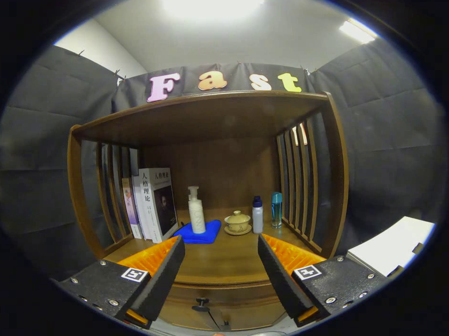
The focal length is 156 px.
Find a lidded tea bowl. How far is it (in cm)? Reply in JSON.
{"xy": [237, 222], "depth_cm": 42.9}
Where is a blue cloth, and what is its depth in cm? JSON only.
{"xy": [201, 238], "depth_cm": 41.6}
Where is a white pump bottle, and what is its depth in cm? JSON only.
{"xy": [196, 212], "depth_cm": 45.7}
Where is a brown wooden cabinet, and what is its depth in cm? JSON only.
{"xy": [214, 113], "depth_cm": 27.9}
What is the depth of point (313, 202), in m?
0.28
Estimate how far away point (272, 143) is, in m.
0.53
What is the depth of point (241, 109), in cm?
26.5
